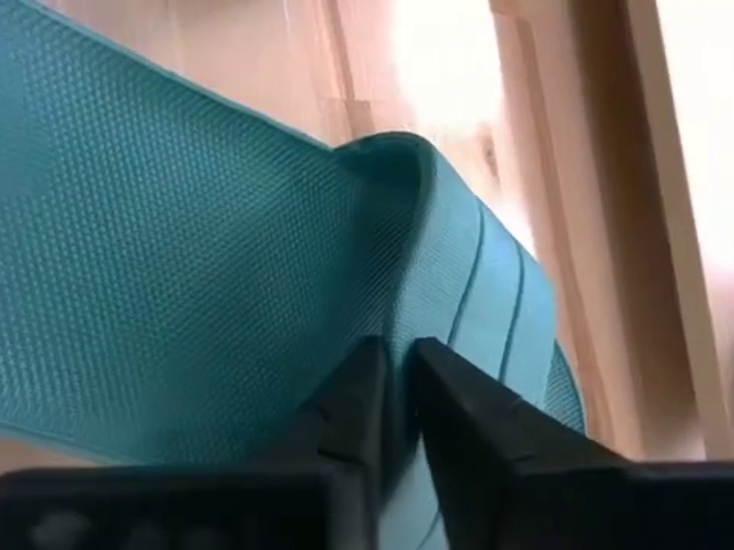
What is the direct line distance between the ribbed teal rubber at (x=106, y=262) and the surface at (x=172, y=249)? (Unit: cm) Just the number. 1.5
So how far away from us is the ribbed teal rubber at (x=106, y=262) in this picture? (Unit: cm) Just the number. 11.3
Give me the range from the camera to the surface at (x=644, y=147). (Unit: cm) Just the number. 29.9
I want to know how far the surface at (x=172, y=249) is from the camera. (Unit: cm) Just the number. 12.1
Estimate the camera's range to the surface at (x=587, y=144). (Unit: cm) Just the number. 26.3
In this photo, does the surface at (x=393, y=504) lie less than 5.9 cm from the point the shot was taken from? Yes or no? no
